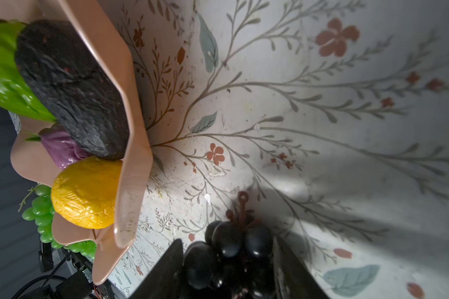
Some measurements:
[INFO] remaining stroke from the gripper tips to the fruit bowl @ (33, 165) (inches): 4.1
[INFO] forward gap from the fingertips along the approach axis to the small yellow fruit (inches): 1.2
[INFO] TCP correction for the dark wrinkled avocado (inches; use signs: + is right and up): (-3.9, +3.1)
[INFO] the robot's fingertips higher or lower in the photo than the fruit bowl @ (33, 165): lower
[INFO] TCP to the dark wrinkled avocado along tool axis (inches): 1.8
